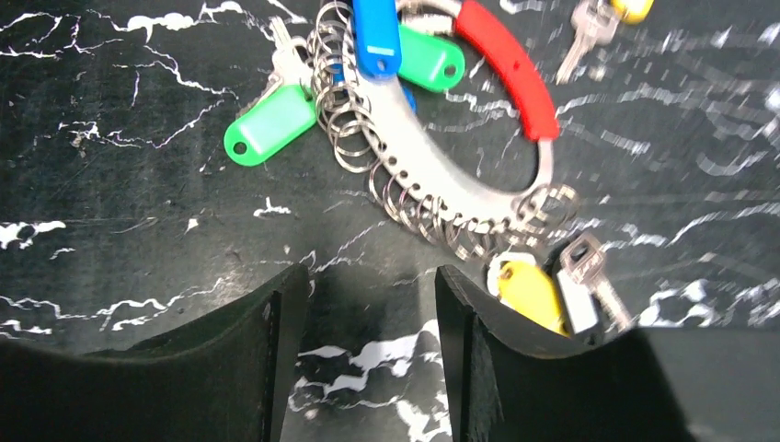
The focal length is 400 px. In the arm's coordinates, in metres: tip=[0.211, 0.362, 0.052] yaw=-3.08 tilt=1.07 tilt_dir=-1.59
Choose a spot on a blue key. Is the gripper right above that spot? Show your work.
Blue key: at (372, 54)
Spot straight below the gripper: (362, 277)
Offset right in the picture ≈ 0.002 m
Offset up in the picture ≈ 0.100 m
Picture right, in the arm's axes = (cos(yaw), sin(yaw)) = (cos(-3.08), sin(-3.08)) = (-0.998, -0.062)
Picture up, in the arm's axes = (-sin(yaw), cos(yaw)) = (0.062, -0.998)
Move = offset right × picture right + offset up × picture up = 0.002 × (-0.998, -0.062) + 0.100 × (0.062, -0.998) = (0.004, -0.100) m
New position = tip + move = (0.211, 0.362) + (0.004, -0.100) = (0.215, 0.262) m
Length of the move = √(0.004² + (-0.100)²) = 0.100 m
Lined up (within 0.02 m)? 0.100 ≥ 0.02, so no
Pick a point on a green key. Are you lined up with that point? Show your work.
Green key: at (282, 115)
Spot straight below the gripper: (362, 277)
Offset right in the picture ≈ -0.038 m
Offset up in the picture ≈ 0.072 m
Picture right, in the arm's axes = (cos(yaw), sin(yaw)) = (cos(-3.08), sin(-3.08)) = (-0.998, -0.062)
Picture up, in the arm's axes = (-sin(yaw), cos(yaw)) = (0.062, -0.998)
Move = offset right × picture right + offset up × picture up = -0.038 × (-0.998, -0.062) + 0.072 × (0.062, -0.998) = (0.042, -0.069) m
New position = tip + move = (0.211, 0.362) + (0.042, -0.069) = (0.253, 0.293) m
Length of the move = √(0.042² + (-0.069)²) = 0.081 m
Lined up (within 0.02 m)? 0.081 ≥ 0.02, so no
